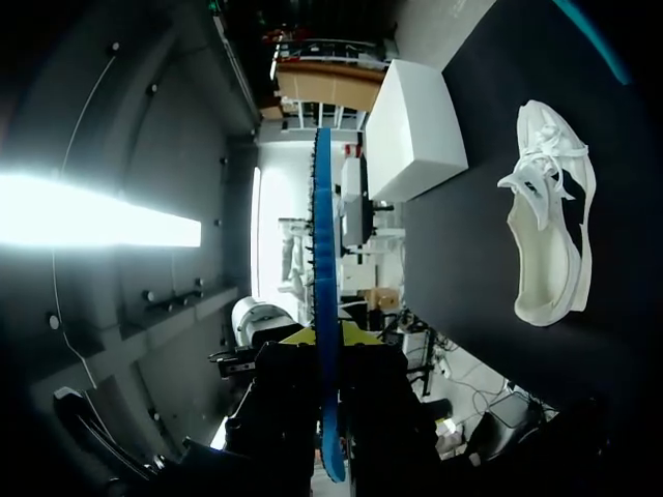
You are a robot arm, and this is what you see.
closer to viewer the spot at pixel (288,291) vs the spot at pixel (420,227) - the spot at pixel (420,227)
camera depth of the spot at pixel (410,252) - 0.74m
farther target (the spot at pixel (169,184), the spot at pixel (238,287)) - the spot at pixel (238,287)
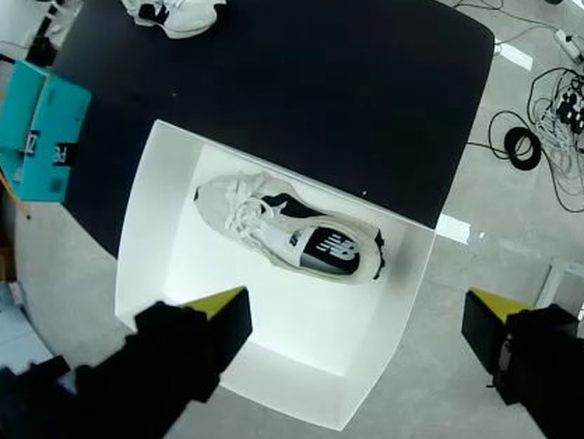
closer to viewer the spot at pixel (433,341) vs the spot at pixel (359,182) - the spot at pixel (359,182)
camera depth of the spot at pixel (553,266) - 0.95m
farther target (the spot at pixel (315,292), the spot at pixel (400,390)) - the spot at pixel (400,390)
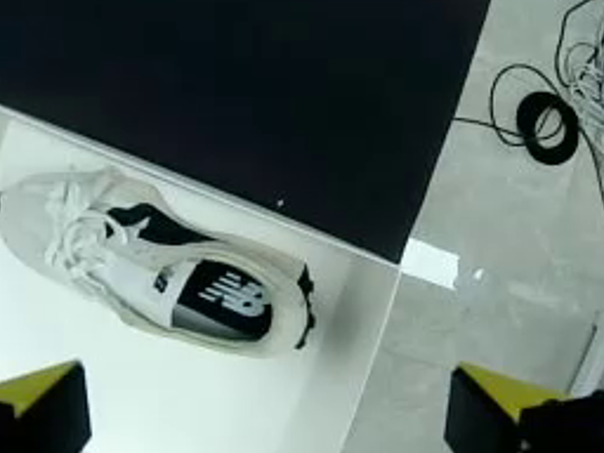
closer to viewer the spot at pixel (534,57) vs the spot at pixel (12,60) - the spot at pixel (12,60)
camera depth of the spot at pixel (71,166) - 0.43m
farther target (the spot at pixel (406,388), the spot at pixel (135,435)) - the spot at pixel (406,388)
